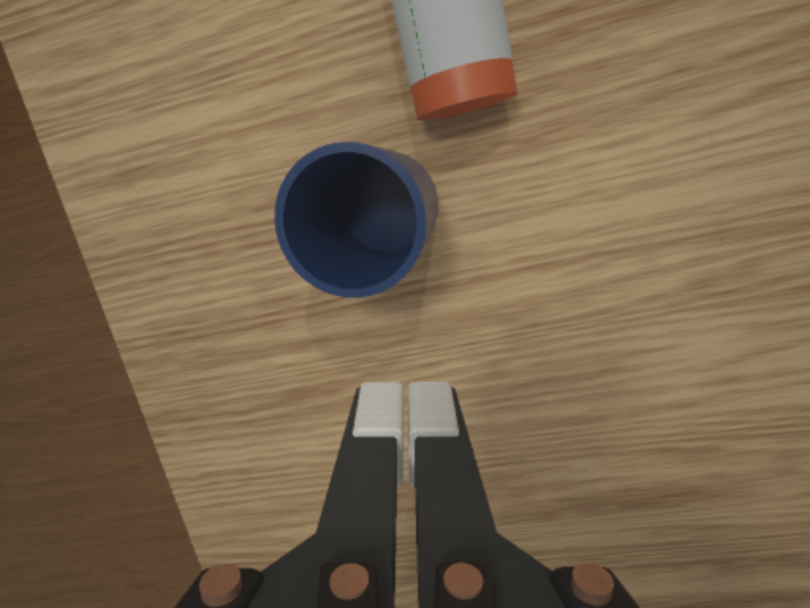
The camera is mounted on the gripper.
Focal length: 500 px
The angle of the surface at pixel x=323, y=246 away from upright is 0 deg.
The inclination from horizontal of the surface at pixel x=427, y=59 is 32 deg.
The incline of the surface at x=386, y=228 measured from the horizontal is 0 deg.
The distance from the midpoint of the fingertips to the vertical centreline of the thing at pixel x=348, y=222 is 45 mm.
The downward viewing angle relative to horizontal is 73 deg.
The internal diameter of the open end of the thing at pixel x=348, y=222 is 55 mm.
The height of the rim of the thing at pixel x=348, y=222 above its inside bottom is 94 mm.
